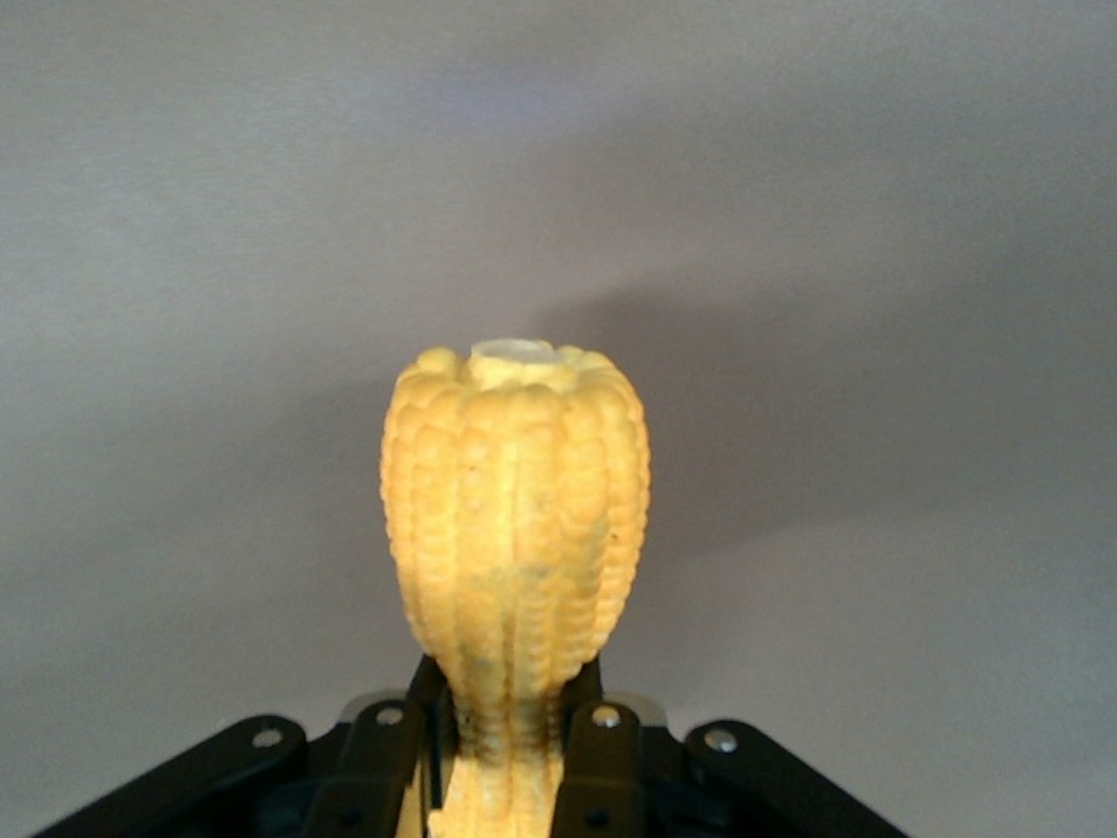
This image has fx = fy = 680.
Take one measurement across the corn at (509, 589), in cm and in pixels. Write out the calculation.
Physical size: about 4.4 cm
Endpoints: (400, 589), (629, 589)
Size in pixels = 629 - 400 = 229 px
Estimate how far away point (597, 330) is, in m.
0.191
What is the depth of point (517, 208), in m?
0.179
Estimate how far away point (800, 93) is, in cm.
16.9
